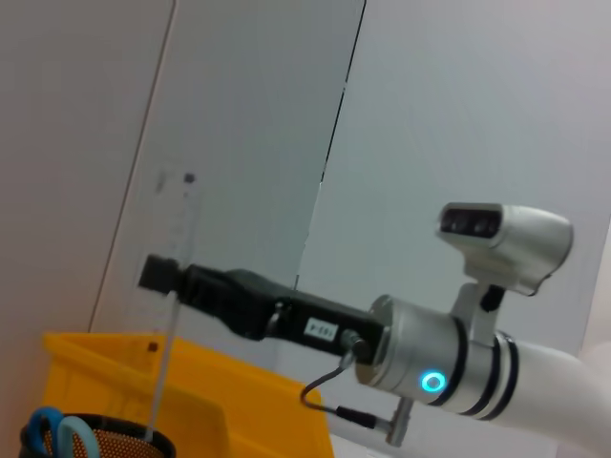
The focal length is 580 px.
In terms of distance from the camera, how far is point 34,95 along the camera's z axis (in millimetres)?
443

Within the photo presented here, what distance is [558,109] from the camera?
30.31 inches

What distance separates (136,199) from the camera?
0.557 metres

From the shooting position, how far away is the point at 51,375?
0.462 m

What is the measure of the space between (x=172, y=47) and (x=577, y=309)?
1.858 feet

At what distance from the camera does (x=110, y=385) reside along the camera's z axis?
42.8cm

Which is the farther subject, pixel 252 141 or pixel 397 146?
pixel 397 146

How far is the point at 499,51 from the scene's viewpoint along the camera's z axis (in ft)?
2.665

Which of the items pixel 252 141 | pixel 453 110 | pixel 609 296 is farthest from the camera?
pixel 609 296

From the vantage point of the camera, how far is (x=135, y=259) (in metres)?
0.570

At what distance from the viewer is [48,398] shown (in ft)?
1.517

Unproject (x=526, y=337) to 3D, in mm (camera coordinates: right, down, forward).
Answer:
(292, 136, 752)

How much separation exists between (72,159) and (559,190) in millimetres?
590

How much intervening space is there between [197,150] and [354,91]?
363 millimetres

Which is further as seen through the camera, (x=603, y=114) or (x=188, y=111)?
(x=603, y=114)

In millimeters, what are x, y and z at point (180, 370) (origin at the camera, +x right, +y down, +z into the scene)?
(-112, 133, 555)

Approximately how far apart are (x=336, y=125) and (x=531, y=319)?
0.396 m

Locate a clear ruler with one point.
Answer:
(170,315)
